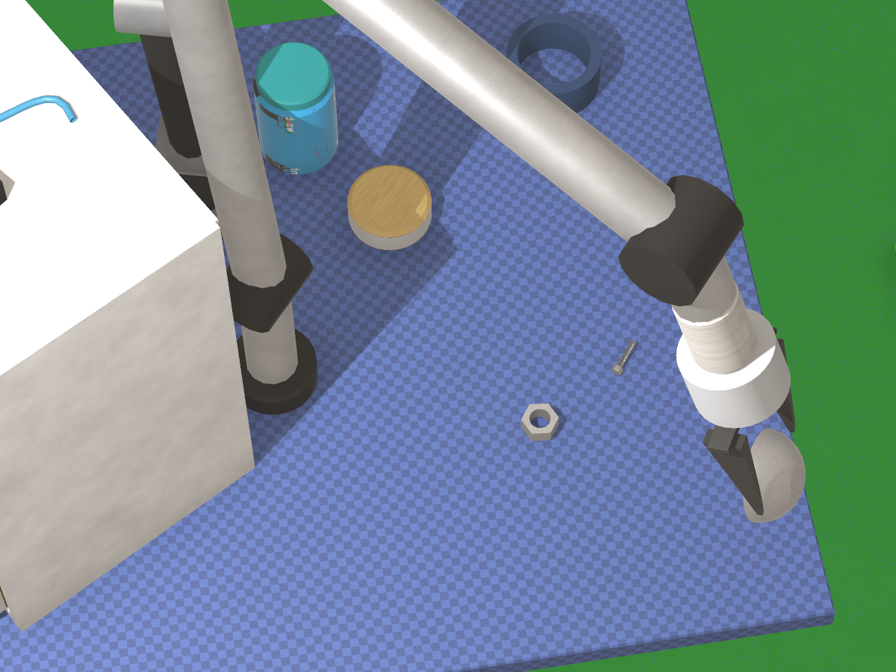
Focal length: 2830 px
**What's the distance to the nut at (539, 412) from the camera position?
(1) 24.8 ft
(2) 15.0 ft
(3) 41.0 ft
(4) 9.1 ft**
4

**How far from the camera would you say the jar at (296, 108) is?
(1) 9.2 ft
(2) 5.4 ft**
1

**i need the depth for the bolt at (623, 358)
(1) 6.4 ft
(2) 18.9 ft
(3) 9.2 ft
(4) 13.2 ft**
3

